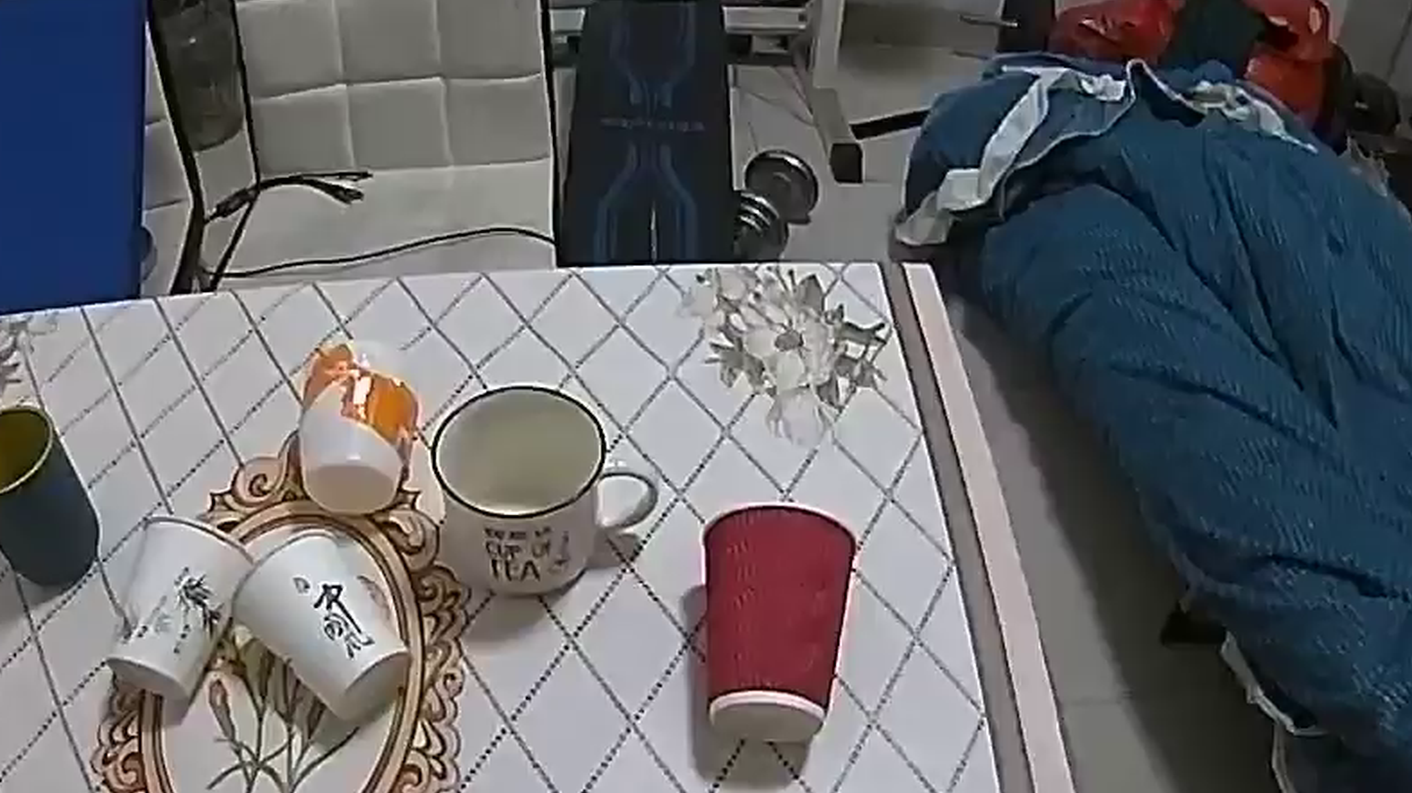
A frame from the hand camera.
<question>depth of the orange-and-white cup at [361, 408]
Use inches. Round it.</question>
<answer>26 inches.</answer>
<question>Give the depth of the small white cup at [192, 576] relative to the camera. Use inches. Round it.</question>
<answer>Estimated at 23 inches.</answer>
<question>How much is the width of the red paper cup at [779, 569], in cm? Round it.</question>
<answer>I'd say 7 centimeters.</answer>
